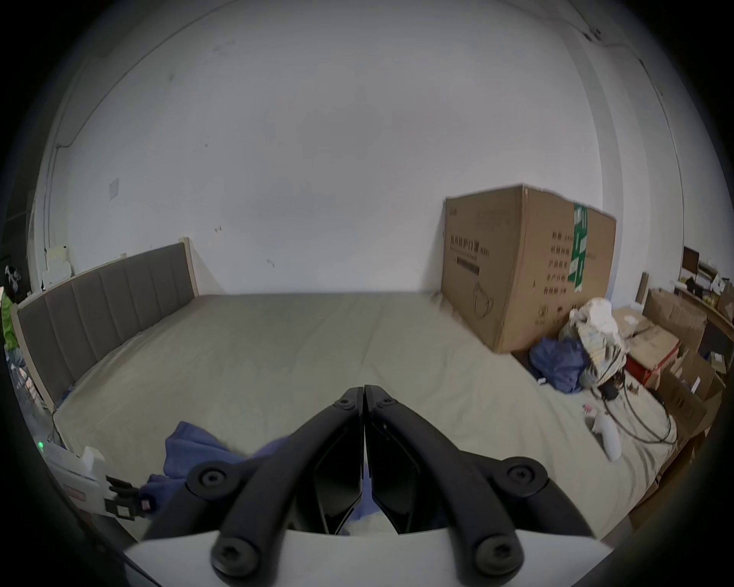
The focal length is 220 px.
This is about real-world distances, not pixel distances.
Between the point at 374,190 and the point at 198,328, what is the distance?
1014mm

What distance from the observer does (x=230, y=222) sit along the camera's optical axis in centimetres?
102.5

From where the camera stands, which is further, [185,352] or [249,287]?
[249,287]

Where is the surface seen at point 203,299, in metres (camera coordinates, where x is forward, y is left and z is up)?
(1.058, 0.973, -0.032)

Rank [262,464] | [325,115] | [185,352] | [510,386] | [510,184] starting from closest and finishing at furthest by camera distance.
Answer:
[262,464] < [510,386] < [185,352] < [325,115] < [510,184]

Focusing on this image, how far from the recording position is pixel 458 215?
0.852 m

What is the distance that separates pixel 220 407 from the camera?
375 millimetres

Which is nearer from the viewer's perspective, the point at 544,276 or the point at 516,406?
the point at 516,406

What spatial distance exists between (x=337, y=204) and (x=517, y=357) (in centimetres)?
99.2

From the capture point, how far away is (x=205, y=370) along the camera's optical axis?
0.489 m

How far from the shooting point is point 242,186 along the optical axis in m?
0.961

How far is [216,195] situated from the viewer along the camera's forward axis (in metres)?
0.968

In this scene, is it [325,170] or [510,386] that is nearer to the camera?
[510,386]

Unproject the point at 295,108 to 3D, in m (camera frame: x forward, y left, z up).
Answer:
(0.825, 0.377, 0.971)

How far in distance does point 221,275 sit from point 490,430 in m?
1.432

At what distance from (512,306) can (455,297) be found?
1.329ft

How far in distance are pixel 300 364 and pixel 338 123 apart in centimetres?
109.2

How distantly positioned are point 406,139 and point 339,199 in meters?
0.459

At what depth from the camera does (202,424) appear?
1.053ft

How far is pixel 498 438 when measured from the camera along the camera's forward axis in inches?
12.07

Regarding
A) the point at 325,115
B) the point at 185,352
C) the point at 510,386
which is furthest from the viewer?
the point at 325,115

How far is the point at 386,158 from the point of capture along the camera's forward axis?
931mm

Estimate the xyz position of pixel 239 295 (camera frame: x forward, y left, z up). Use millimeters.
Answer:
(1106, 729, -11)
